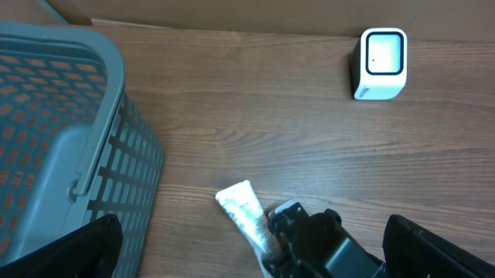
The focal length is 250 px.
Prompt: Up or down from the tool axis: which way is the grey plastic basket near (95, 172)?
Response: For pointing at the grey plastic basket near (95, 172), the required vertical shift in the gripper's own frame is down.

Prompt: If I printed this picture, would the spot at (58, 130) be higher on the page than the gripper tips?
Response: Yes.

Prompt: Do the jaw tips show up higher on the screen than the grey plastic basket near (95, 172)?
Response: No.

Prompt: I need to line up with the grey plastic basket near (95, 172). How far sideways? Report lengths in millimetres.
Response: The TCP must translate sideways to align with the grey plastic basket near (95, 172), by 149mm left.

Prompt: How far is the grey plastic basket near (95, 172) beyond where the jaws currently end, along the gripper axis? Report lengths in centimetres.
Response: Ignoring sideways offset, the grey plastic basket near (95, 172) is ahead of the fingertips along the gripper's pointing direction by 13.3cm.

